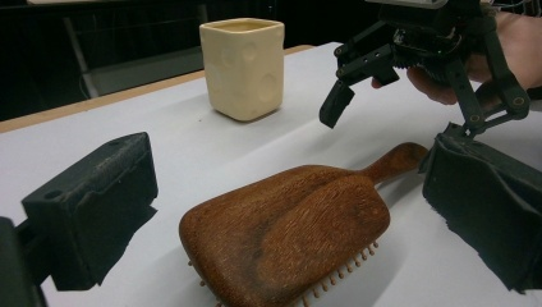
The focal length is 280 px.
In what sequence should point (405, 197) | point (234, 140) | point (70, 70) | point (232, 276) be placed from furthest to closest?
point (70, 70) > point (234, 140) > point (405, 197) > point (232, 276)

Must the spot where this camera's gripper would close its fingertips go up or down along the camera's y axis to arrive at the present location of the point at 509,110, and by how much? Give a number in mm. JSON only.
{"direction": "up", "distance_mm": 23}

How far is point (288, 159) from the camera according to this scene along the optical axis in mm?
291

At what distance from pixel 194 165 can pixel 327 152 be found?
14.0 cm

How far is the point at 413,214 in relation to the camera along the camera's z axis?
22.5cm

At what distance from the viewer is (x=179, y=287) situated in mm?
174

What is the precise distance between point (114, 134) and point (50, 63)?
1364 millimetres

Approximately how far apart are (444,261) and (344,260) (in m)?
0.085

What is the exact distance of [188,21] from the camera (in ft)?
5.756

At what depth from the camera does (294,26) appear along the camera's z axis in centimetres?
139.1

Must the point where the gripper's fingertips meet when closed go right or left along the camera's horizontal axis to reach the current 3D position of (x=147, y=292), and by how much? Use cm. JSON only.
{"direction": "left", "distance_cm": 8.1}

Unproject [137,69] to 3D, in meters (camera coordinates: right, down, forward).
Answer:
(-0.788, -0.495, 1.628)

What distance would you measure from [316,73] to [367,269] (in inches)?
16.19

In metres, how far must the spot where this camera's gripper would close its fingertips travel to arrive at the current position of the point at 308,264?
0.074

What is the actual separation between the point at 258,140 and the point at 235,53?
3.91 inches

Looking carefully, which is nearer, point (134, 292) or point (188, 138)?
point (134, 292)

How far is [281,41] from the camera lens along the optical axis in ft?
1.093

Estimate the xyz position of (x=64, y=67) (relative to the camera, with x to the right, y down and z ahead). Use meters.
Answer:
(-1.018, -0.427, 1.356)

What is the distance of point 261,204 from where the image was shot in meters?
0.167

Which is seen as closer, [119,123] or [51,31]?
[119,123]

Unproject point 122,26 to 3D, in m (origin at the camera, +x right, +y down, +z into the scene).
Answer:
(-0.824, -0.704, 1.521)

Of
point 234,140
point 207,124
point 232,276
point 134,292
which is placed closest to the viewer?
point 232,276

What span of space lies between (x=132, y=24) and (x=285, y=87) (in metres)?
1.495

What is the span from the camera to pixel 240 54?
0.989ft

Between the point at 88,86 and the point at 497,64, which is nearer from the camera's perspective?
the point at 497,64

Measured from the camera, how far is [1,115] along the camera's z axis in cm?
130.8

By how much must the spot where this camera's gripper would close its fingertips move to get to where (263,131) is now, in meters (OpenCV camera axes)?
(-0.014, -0.023, 0.234)
